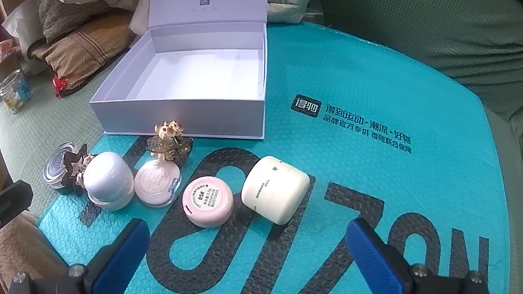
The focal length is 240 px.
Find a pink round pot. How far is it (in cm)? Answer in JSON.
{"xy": [207, 200], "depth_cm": 21.4}
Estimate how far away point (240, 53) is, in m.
0.397
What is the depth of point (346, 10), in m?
0.458
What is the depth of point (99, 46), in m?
0.383
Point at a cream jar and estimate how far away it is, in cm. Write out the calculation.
Position in the image: (275, 188)
Opposite edges: (248, 174), (300, 204)
Size in the image = √((300 - 248)² + (204 - 174)²) = 60 px
Physical size ≈ 5.1 cm
Depth = focal length × physical size / size in the image = 240 × 5.1 / 60 = 20.4 cm
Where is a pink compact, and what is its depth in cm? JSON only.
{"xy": [158, 187], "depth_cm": 23.1}
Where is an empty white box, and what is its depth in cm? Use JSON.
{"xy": [176, 112], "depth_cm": 25.3}
